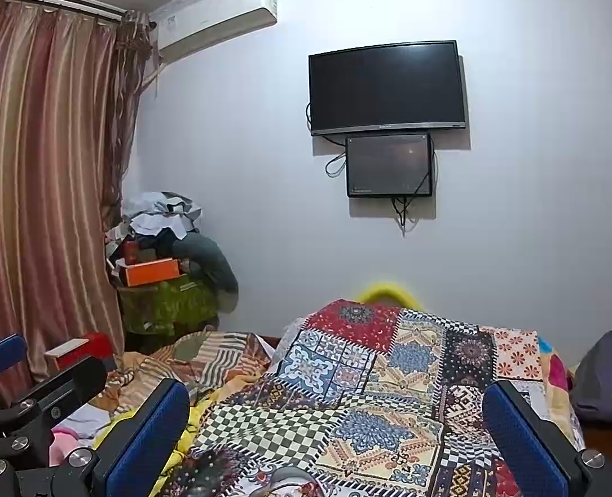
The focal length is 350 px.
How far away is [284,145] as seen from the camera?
1.790 meters

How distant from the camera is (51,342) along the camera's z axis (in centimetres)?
149.2

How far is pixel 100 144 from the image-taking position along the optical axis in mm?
1882

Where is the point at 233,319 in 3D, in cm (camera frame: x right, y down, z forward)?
(-44.7, 42.9, 208.1)

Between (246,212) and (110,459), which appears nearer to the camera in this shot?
(110,459)

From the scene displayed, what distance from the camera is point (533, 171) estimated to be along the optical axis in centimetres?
130.6

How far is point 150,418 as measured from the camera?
87mm

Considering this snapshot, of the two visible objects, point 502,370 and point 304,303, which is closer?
point 502,370

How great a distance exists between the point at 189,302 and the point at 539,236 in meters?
1.800

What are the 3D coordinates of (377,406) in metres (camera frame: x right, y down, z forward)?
(0.133, 0.299, 0.604)

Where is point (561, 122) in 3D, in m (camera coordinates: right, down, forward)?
(1.147, -0.622, 1.211)

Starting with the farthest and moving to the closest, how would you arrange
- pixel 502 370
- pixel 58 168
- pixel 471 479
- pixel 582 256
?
pixel 58 168
pixel 582 256
pixel 502 370
pixel 471 479

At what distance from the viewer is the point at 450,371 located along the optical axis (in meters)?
0.762

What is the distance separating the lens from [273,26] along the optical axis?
5.641ft

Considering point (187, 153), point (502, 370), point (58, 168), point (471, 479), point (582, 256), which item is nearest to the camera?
point (471, 479)

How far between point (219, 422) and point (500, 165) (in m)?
1.485

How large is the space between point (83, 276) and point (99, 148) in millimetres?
810

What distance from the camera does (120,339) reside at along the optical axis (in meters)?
1.805

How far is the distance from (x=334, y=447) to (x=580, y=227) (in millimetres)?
1498

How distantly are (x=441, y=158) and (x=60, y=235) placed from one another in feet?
6.632

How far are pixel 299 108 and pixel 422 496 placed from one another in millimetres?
1745

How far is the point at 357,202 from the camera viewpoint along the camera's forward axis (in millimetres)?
1675

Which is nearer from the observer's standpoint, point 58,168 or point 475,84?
point 475,84
